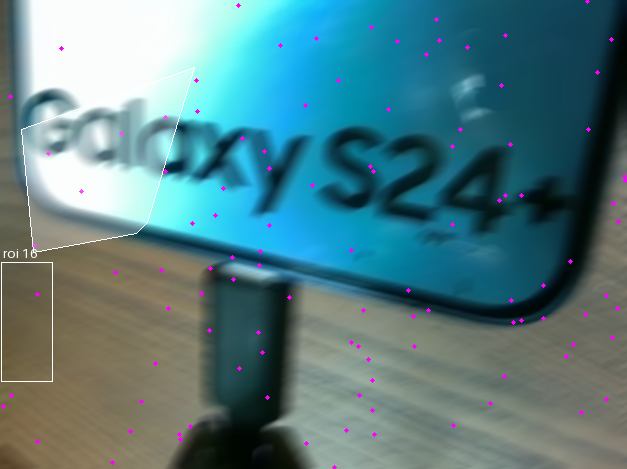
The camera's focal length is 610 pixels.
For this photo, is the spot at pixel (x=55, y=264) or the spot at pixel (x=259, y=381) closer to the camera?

The spot at pixel (x=259, y=381).

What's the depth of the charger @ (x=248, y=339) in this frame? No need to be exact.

8 cm.

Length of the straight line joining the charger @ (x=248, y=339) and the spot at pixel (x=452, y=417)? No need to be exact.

18 cm.

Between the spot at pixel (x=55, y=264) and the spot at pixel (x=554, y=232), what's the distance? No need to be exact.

29 cm.

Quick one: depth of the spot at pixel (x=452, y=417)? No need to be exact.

24 cm.

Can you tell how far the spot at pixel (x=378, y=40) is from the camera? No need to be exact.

6 cm.

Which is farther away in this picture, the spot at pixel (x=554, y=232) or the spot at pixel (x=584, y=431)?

The spot at pixel (x=584, y=431).

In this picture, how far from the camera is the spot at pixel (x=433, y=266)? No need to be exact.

7 cm.

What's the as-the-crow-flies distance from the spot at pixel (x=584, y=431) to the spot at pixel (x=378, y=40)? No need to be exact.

21 cm.

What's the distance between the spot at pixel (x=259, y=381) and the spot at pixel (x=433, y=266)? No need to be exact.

3 cm.

